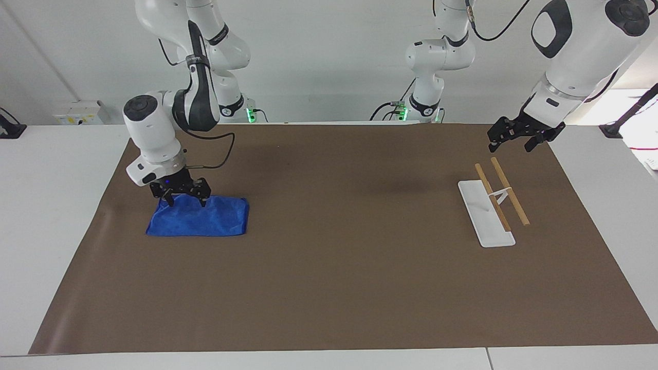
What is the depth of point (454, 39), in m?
1.06
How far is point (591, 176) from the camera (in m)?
1.13
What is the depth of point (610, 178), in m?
1.13
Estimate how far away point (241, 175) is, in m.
1.09
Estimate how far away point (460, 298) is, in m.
0.86
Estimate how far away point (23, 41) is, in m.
1.54
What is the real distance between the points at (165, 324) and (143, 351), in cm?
7.1
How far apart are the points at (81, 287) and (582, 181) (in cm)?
161.1
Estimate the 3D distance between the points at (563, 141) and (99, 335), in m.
1.64
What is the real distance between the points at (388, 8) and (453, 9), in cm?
60.6
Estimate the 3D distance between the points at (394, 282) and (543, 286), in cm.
42.0
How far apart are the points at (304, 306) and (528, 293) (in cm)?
62.2
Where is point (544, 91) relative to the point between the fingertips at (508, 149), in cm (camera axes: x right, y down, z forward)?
-4.1, -8.7, -18.7
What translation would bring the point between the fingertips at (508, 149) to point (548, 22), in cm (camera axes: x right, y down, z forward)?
-4.8, -20.3, -20.8
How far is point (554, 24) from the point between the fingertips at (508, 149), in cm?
29.7
